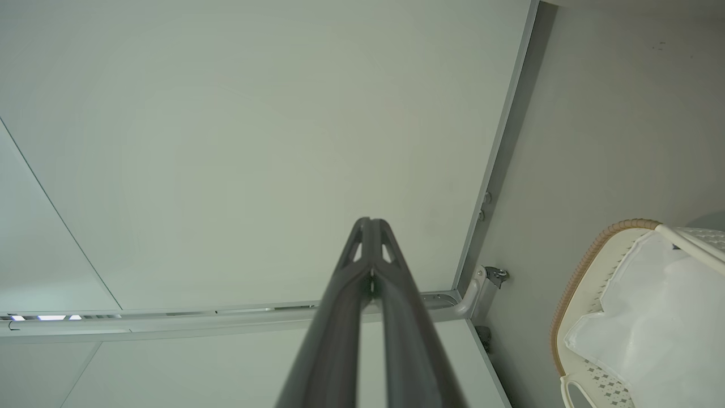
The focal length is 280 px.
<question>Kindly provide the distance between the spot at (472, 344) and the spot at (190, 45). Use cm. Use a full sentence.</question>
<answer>The vector from the spot at (472, 344) to the spot at (190, 45) has a length of 105.4 cm.</answer>
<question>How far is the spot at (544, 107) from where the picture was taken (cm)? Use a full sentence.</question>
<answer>The range from the camera to the spot at (544, 107) is 66.1 cm.</answer>
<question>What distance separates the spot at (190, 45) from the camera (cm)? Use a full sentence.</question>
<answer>From where the picture was taken, the spot at (190, 45) is about 52.7 cm away.</answer>
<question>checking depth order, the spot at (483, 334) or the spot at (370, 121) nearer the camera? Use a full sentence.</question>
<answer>Checking the spot at (483, 334) against the spot at (370, 121), the one with less depth is the spot at (370, 121).</answer>
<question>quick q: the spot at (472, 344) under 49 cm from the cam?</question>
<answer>No</answer>
